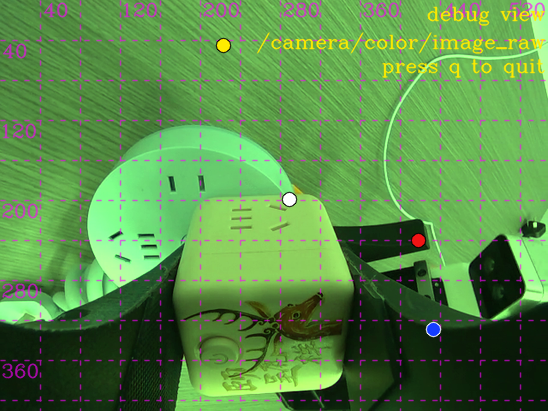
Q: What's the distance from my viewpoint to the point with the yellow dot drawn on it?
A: 228 mm
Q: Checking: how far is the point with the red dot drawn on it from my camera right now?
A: 222 mm
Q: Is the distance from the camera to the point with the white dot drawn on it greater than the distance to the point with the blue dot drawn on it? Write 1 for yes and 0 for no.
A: 1
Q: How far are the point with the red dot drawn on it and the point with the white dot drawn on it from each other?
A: 122 mm
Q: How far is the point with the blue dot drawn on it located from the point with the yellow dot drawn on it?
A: 226 mm
